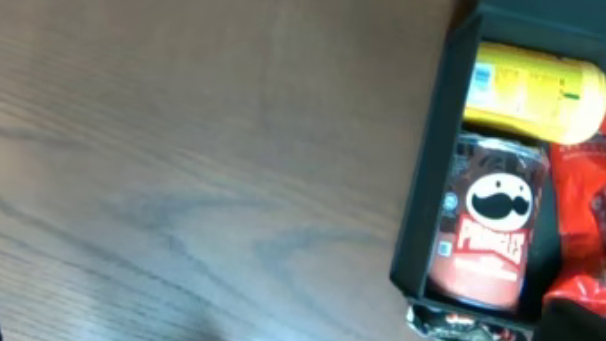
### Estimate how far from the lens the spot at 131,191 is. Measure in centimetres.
about 43.3cm

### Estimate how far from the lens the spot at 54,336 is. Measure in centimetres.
about 43.0cm

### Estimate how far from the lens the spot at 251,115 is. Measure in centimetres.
about 43.5cm

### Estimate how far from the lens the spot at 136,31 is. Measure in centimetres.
about 43.6cm

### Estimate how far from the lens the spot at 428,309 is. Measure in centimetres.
about 41.4cm

